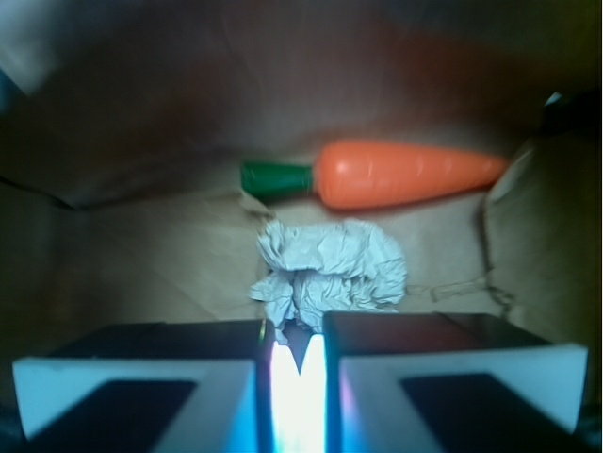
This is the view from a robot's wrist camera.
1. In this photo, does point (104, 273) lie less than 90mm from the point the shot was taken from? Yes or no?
No
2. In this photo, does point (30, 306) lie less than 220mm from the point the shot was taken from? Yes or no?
Yes
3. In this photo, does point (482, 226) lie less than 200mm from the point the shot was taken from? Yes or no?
Yes
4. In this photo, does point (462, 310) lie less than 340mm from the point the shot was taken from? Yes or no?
Yes
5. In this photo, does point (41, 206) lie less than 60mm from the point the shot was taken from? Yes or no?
No
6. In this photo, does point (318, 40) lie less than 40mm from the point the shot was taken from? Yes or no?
No
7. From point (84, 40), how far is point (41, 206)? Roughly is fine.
About 85mm
